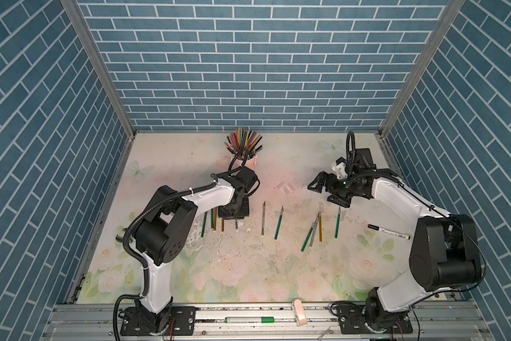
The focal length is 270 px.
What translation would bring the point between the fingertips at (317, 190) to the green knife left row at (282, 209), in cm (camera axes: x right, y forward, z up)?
-11.5, 6.2, -7.9
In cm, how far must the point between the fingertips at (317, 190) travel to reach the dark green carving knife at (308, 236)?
16.2
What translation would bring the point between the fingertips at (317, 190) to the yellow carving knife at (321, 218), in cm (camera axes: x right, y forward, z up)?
2.3, 3.6, -10.6
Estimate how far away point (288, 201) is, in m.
1.010
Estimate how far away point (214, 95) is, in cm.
111.6
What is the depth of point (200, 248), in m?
0.892
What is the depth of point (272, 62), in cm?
100.1
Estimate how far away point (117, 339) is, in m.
0.700
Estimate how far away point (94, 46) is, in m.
0.931
